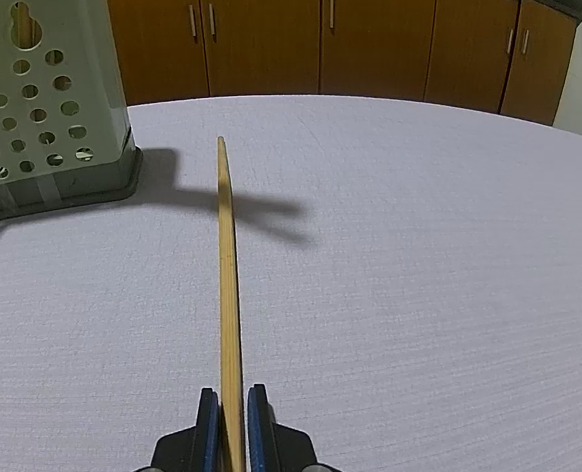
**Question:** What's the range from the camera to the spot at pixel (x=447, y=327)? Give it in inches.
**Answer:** 6.2 in

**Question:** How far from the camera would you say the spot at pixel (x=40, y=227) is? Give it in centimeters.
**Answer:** 19.7 cm

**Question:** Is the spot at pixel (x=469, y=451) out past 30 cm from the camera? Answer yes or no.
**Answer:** no

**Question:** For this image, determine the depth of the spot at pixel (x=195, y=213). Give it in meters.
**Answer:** 0.207 m

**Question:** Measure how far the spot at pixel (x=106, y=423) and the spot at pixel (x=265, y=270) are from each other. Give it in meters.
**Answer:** 0.094 m

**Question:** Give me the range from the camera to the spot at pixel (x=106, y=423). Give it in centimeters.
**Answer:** 11.7 cm

